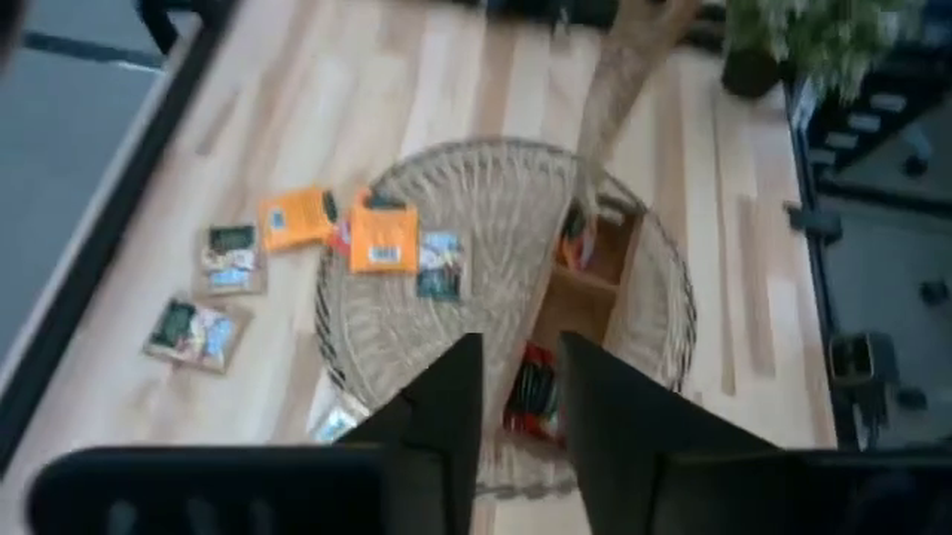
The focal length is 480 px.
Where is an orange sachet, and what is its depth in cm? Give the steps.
Location: (384, 228)
Opposite edges: (350, 233), (417, 233)
Span in pixels = 417 - 350 = 67 px
Actual span ≈ 6.6 cm
Distance from the camera = focal length * actual span / span in pixels = 480 * 6.6 / 67 = 47.3 cm
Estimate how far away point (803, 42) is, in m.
0.48
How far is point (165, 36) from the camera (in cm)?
59.7
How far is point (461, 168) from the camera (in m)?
0.54
